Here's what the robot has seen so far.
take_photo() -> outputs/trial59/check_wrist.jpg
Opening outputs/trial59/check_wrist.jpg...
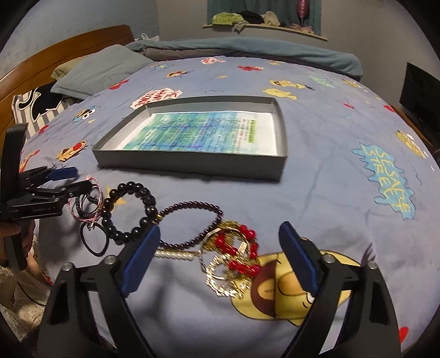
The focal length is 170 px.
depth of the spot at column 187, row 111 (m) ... 0.343
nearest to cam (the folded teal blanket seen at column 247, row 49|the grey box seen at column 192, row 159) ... grey box
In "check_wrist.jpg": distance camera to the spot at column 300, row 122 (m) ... 0.283
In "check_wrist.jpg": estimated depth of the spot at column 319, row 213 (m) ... 0.151
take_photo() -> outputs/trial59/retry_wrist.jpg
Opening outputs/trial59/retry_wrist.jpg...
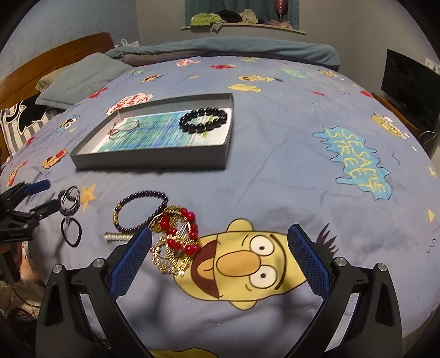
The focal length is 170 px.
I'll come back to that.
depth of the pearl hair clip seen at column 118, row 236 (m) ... 0.158
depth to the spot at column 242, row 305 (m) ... 0.110
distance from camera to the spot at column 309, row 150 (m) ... 0.221
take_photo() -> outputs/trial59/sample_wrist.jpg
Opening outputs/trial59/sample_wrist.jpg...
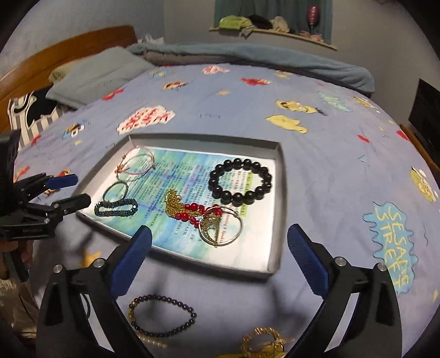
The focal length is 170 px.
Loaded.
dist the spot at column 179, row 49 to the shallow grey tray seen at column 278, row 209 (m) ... 1.246
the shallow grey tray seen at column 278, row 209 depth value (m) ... 0.188
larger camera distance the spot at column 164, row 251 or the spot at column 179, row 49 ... spot at column 179, row 49
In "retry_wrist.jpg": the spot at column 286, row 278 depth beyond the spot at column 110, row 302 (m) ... 0.079
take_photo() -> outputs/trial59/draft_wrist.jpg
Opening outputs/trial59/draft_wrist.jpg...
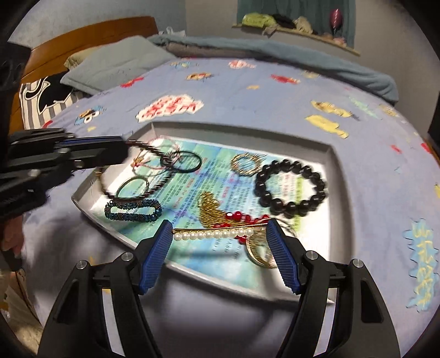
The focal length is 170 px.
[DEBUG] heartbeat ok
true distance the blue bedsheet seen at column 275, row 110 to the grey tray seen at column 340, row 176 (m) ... 0.235
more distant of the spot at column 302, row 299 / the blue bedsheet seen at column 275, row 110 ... blue bedsheet seen at column 275, row 110
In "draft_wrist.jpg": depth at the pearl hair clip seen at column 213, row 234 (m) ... 0.111
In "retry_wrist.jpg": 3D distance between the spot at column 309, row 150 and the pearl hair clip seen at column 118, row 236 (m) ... 0.276
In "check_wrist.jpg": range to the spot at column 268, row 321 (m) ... 0.103
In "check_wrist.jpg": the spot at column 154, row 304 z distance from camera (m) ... 0.119
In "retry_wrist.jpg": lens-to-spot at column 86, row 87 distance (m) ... 0.625
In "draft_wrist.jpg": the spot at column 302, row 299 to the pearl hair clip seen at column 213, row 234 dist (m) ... 0.073
